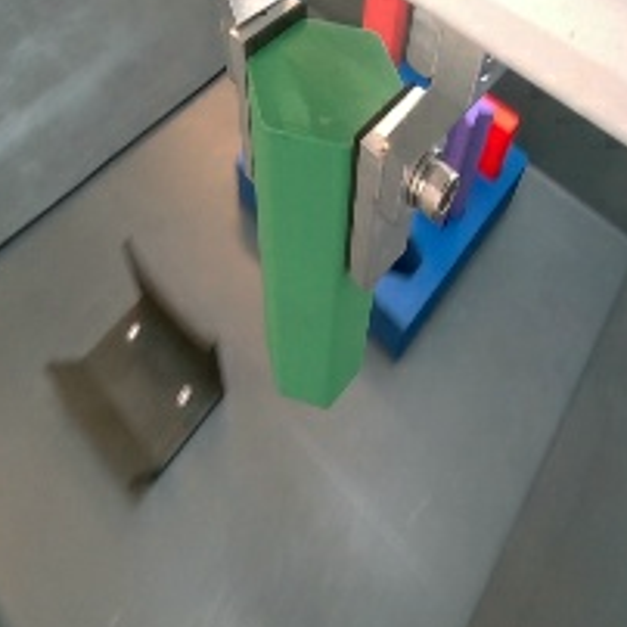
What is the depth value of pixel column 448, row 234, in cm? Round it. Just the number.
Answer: 49
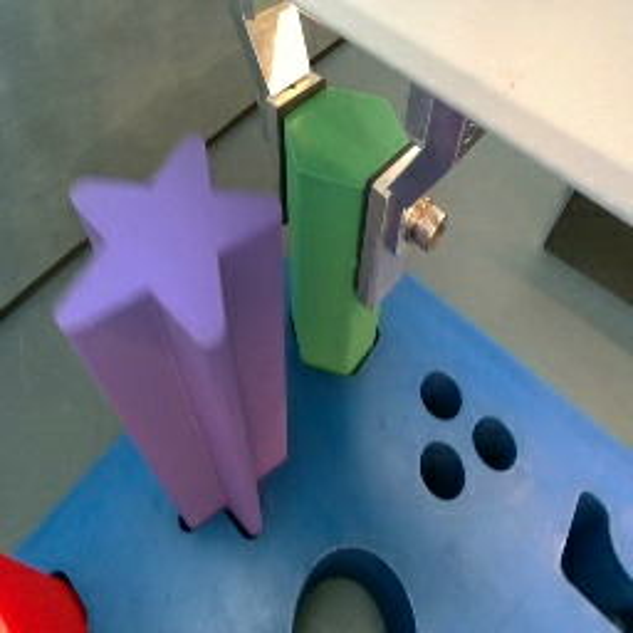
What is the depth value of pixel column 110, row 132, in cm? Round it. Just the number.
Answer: 28
